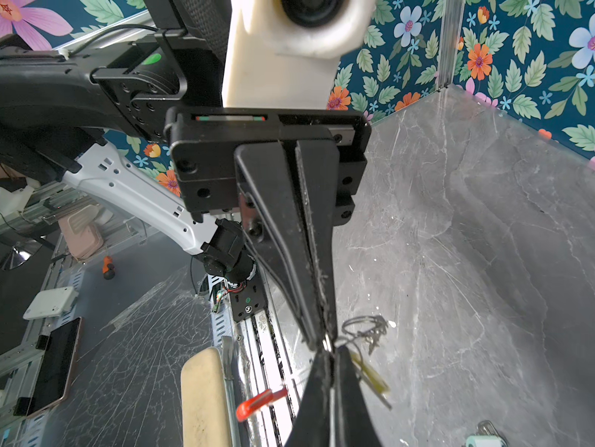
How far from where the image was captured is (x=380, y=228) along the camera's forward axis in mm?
529

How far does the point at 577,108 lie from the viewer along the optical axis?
17.61 inches

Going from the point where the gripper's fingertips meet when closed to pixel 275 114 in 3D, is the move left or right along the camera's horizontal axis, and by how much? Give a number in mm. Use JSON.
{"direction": "left", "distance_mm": 22}

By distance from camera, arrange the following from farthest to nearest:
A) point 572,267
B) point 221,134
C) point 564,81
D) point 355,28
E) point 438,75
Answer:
point 438,75 > point 564,81 > point 572,267 > point 221,134 > point 355,28

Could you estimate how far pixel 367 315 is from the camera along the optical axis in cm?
44.3

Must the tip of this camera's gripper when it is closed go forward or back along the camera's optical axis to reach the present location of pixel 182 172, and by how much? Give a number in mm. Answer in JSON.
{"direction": "forward", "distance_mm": 22}

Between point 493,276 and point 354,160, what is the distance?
1.371 feet

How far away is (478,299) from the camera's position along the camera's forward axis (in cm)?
39.1

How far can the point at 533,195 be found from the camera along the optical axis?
0.450 m

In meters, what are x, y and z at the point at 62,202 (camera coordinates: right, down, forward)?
(-0.797, -0.069, 0.986)

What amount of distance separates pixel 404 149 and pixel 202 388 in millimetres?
644

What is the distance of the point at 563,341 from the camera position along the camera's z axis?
1.056ft

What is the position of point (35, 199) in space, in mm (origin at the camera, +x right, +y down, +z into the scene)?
(-892, -80, 1003)

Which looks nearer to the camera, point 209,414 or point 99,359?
point 209,414

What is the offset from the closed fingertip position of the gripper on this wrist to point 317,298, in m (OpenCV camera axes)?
(-0.004, -0.021, 0.001)

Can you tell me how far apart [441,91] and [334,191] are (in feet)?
2.729

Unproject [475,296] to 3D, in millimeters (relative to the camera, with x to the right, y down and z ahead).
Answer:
(305, 118, 395)

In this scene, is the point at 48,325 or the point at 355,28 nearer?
the point at 355,28

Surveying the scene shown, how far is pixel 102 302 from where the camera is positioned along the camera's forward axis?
2.210 feet

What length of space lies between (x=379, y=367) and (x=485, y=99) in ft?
2.396

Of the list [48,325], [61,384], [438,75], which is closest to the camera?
[61,384]

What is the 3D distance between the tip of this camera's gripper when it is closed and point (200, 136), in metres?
0.098

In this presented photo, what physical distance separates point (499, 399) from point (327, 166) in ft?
1.388

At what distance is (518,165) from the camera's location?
49.4 centimetres

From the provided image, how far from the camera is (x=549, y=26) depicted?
1.447 feet

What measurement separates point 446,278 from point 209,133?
1.507 ft
